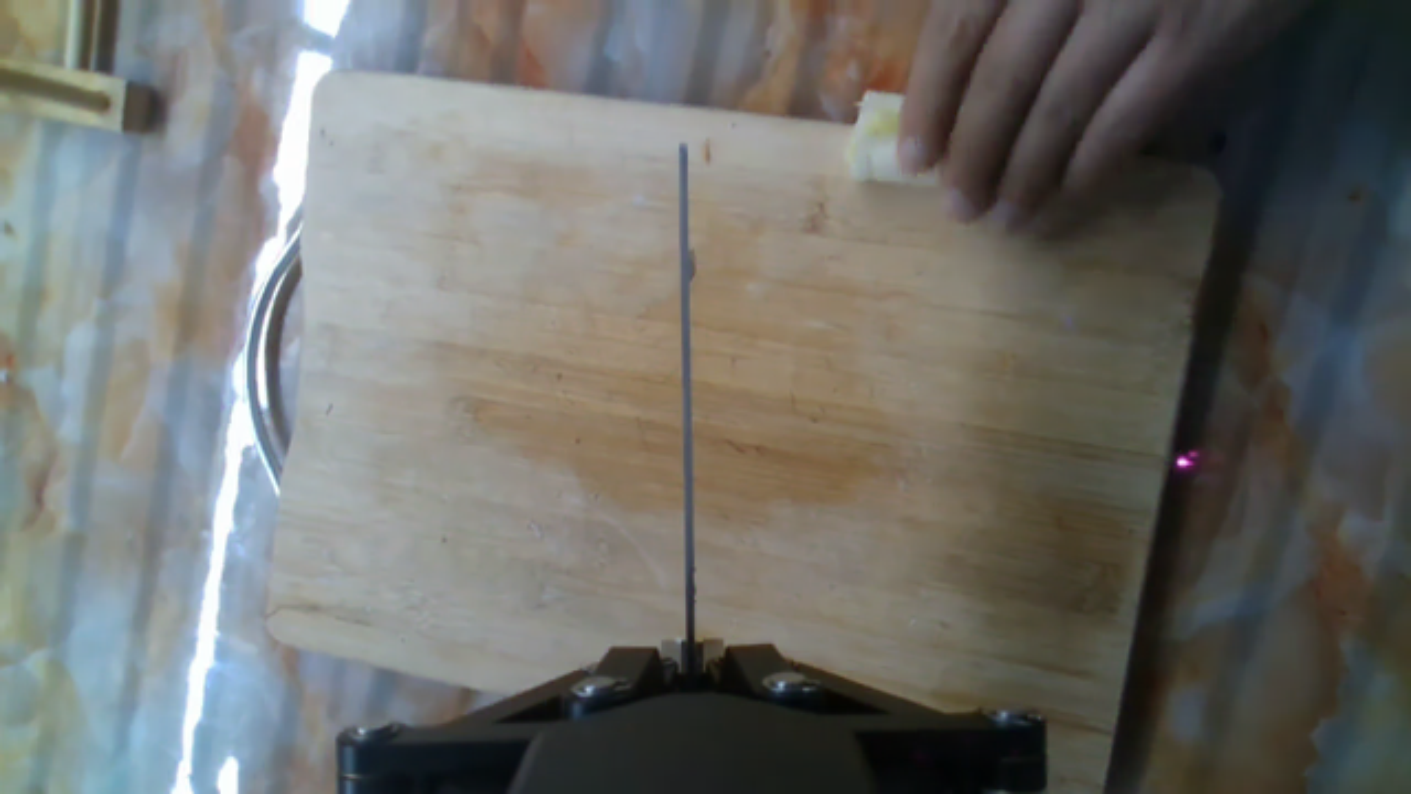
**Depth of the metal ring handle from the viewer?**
About 42.4 centimeters.

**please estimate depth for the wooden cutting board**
About 35.8 centimeters.

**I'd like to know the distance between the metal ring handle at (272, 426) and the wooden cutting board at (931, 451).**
It's about 27.4 centimeters.

